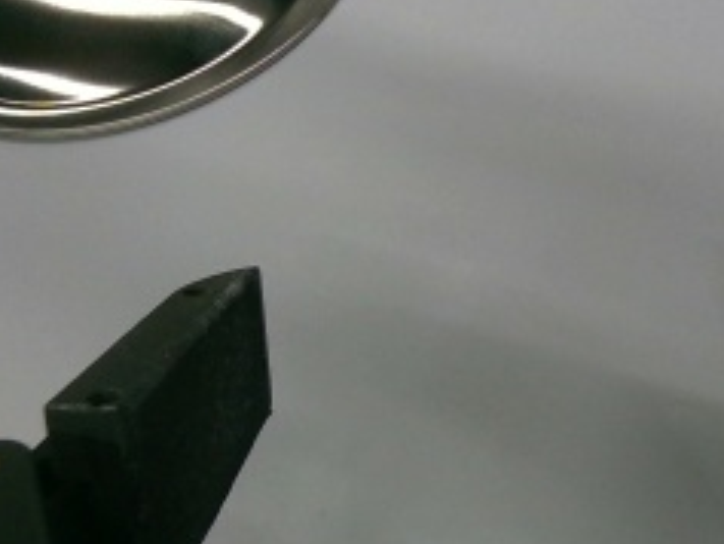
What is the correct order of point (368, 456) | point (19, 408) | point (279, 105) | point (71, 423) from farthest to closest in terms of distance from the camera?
1. point (279, 105)
2. point (19, 408)
3. point (368, 456)
4. point (71, 423)

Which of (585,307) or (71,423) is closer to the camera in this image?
(71,423)

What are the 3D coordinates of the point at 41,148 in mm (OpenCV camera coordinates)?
(-79, -31, 179)

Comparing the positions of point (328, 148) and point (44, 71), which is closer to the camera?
point (328, 148)

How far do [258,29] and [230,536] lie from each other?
12.6 centimetres

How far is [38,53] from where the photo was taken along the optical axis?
0.193m

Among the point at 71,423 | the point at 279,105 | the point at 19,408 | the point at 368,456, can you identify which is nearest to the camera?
the point at 71,423

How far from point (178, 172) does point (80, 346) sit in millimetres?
46

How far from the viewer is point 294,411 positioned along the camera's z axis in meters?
0.132

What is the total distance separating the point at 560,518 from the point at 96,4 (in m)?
0.180

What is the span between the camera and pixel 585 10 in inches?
6.56

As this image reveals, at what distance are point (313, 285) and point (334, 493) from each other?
4.3 centimetres

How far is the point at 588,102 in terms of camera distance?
152mm

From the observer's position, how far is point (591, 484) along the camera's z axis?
11.3cm

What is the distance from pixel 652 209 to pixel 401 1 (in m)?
0.091

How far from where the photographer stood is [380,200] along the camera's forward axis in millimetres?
151

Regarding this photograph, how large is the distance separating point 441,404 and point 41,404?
0.264 feet

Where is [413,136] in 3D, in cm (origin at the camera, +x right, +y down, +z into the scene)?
(1.3, -3.2, 15.8)

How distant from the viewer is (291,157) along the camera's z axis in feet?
0.531

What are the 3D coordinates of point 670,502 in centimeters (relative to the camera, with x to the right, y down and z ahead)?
(5.3, 4.0, 10.8)

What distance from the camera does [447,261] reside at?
0.460 ft

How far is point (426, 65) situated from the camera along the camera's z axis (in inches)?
6.61
